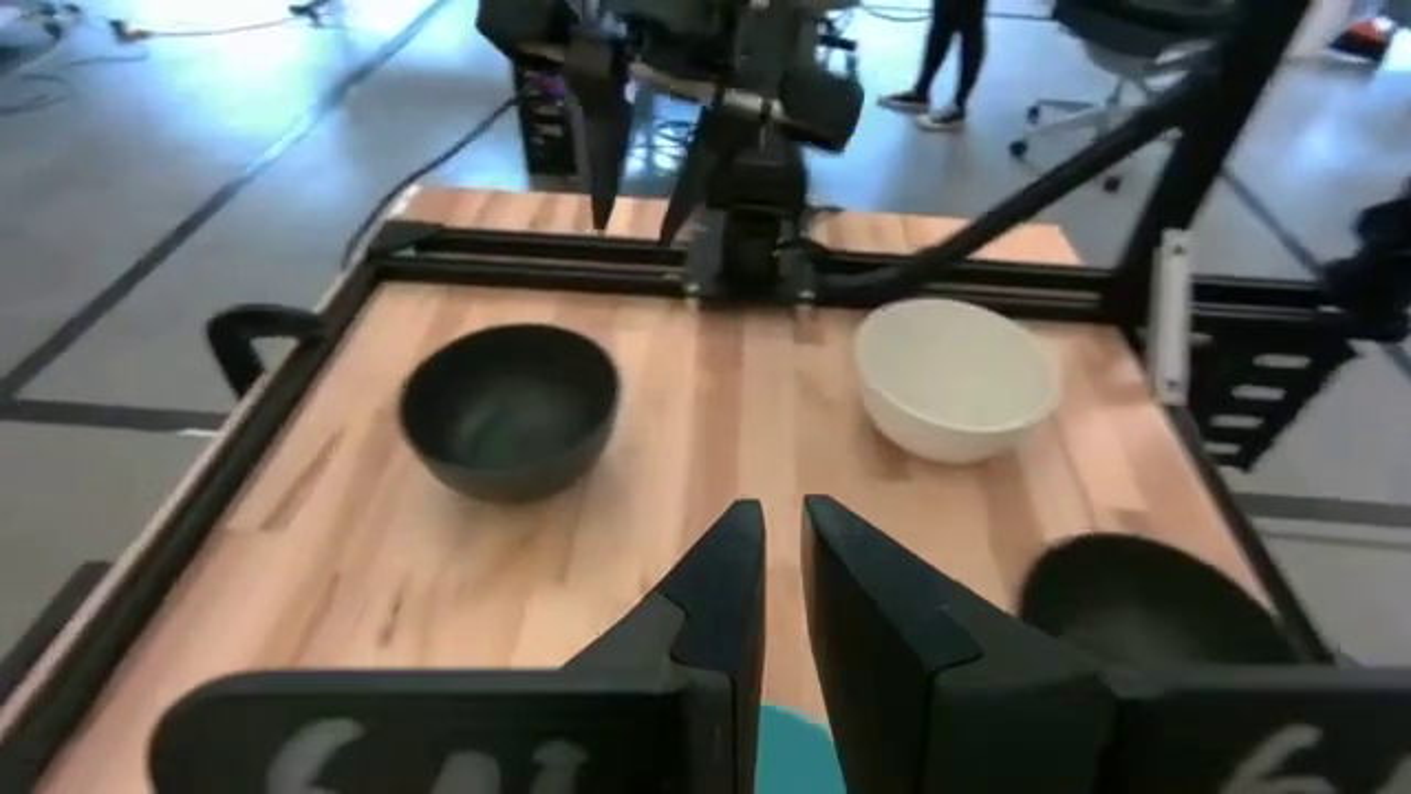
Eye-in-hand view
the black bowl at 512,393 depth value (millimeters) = 546
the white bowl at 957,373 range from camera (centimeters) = 59.0
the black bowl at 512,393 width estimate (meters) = 0.143
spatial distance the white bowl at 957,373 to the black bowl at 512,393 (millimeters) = 359
